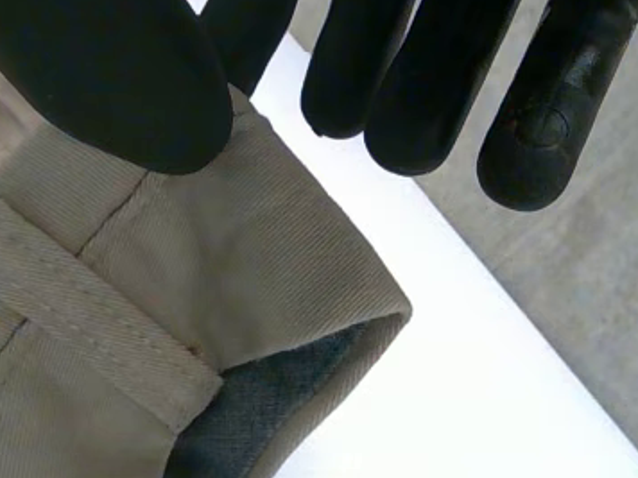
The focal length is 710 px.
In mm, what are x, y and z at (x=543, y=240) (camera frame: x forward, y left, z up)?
(712, -225, -1)

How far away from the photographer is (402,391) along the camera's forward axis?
19.40 inches

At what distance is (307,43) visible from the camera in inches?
34.26

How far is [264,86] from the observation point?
708 millimetres

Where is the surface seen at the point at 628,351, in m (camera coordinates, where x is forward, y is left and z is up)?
(0.670, -0.289, -0.105)

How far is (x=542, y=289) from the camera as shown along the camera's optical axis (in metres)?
0.72

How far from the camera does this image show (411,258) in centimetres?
64.6

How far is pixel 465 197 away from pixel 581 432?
26.2cm

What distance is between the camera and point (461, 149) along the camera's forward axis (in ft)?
2.49

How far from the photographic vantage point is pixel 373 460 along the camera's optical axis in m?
0.42

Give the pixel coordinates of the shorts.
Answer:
(9, 446)

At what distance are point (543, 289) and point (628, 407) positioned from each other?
0.431 feet

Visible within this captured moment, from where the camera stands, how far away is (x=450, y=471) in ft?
1.52

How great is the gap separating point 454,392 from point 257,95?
336 mm

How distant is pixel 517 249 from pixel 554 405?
0.559 ft
